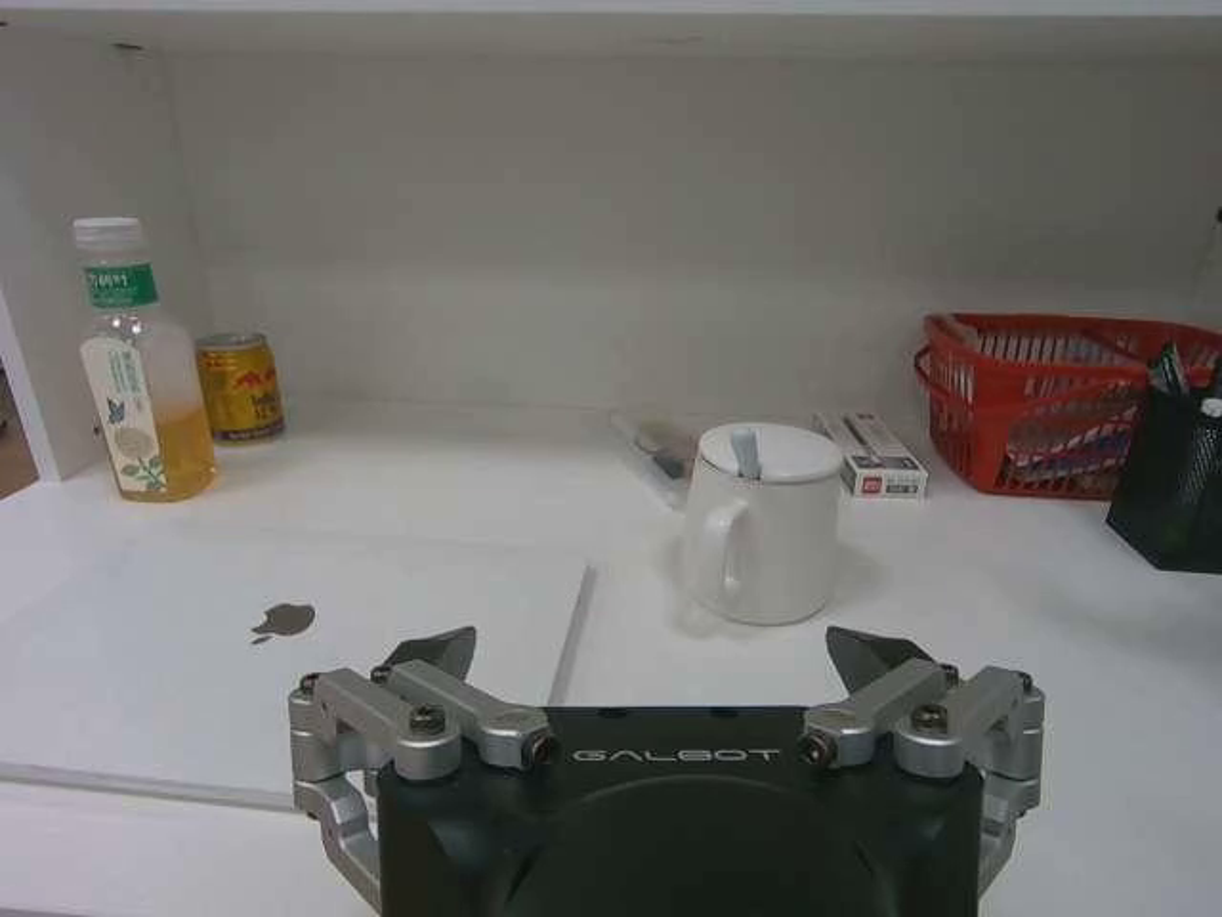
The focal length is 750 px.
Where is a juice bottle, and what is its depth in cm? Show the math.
Location: (132, 362)
Endpoints: (109, 218), (168, 501)
Span in pixels = sqrt((168 - 109)^2 + (501 - 218)^2) = 289 px
Actual span: about 20.3 cm
Distance = focal length * actual span / span in pixels = 750 * 20.3 / 289 = 52.7 cm
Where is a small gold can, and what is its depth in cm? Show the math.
Location: (241, 388)
Endpoints: (231, 335), (250, 441)
Span in pixels = sqrt((250 - 231)^2 + (441 - 335)^2) = 108 px
Actual span: about 9.4 cm
Distance = focal length * actual span / span in pixels = 750 * 9.4 / 108 = 65.3 cm
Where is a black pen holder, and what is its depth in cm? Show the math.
Location: (1175, 480)
Endpoints: (1164, 394), (1164, 568)
Span in pixels = 568 - 394 = 174 px
Actual span: about 11.8 cm
Distance = focal length * actual span / span in pixels = 750 * 11.8 / 174 = 50.9 cm
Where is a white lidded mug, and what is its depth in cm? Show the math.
Location: (762, 522)
Endpoints: (751, 623), (771, 423)
Span in pixels = sqrt((771 - 751)^2 + (623 - 423)^2) = 201 px
Actual span: about 12.1 cm
Distance = focal length * actual span / span in pixels = 750 * 12.1 / 201 = 45.1 cm
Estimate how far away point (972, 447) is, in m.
0.607
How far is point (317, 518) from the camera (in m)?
0.553
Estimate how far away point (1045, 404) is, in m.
0.558
